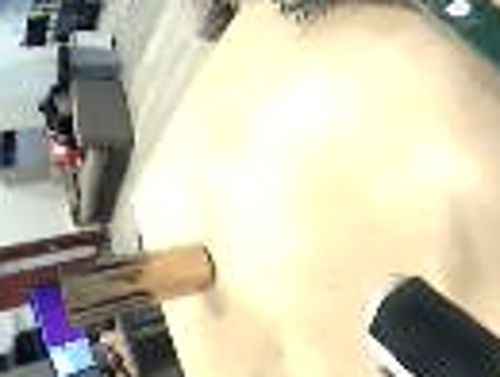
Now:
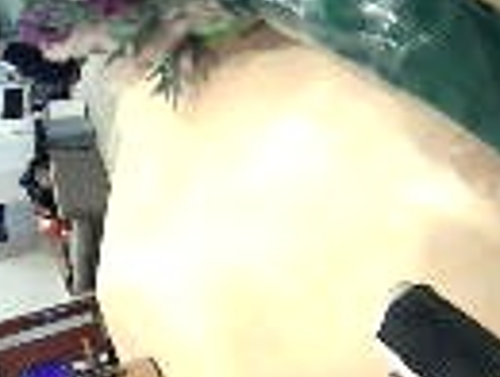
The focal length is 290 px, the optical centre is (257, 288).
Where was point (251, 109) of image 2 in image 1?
[360, 38]
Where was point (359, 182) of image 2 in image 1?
[431, 88]
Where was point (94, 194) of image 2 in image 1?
[112, 124]
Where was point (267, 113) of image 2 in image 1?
[372, 42]
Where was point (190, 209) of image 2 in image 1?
[289, 102]
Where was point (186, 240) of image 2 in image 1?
[279, 126]
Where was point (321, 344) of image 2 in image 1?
[392, 189]
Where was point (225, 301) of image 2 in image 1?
[310, 170]
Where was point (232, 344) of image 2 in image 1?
[310, 204]
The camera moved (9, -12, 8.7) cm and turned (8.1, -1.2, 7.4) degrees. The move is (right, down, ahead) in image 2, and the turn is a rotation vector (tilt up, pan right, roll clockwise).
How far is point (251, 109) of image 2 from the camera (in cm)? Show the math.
Match in image 1: (360, 38)
Lens distortion: too large to triangulate
Estimated depth ≈ 19.5 cm
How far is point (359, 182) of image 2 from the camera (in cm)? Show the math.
Match in image 1: (431, 88)
Lens distortion: too large to triangulate
Estimated depth ≈ 15.0 cm
